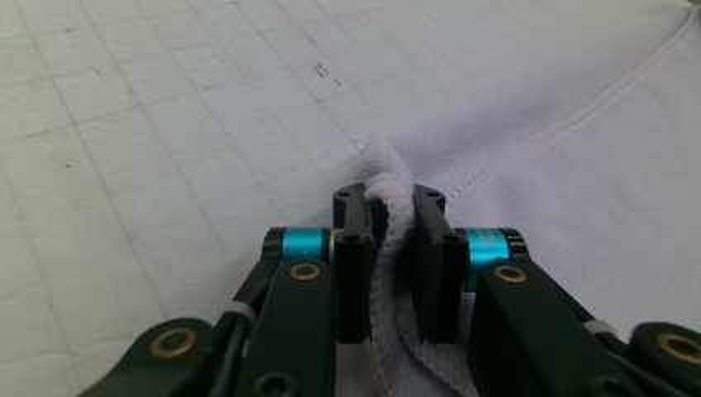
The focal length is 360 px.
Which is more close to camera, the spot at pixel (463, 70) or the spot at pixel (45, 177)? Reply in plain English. Of the two, the spot at pixel (463, 70) and the spot at pixel (45, 177), the one nearest the camera is the spot at pixel (45, 177).
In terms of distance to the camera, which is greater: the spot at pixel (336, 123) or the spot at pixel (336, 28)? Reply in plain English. Between the spot at pixel (336, 28) and the spot at pixel (336, 123), the one that lies farther from the camera is the spot at pixel (336, 28).
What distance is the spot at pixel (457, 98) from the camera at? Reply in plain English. The camera sees the spot at pixel (457, 98) at a depth of 6.6 inches.
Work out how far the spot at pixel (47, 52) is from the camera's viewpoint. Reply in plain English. The depth of the spot at pixel (47, 52) is 5.0 inches.
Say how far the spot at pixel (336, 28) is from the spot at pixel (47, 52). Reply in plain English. Measured point to point, the spot at pixel (336, 28) and the spot at pixel (47, 52) are 4.6 inches apart.
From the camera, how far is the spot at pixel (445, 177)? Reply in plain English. The camera is separated from the spot at pixel (445, 177) by 5.7 inches.
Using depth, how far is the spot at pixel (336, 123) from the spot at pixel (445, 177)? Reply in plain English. The distance separating the spot at pixel (336, 123) and the spot at pixel (445, 177) is roughly 1.9 inches.
